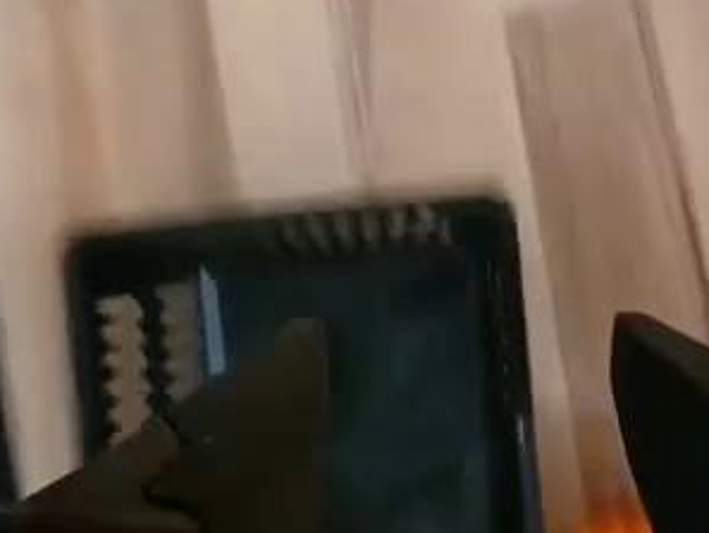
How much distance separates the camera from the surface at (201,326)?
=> 9.7 inches
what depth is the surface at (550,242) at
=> 8.4 inches
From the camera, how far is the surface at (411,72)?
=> 8.7 inches
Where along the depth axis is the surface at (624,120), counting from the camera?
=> 8.1 inches
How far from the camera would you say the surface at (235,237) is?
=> 9.5 inches
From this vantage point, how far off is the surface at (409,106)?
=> 8.7 inches
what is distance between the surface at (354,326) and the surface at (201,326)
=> 1.9 inches
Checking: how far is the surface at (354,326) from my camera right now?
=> 9.1 inches
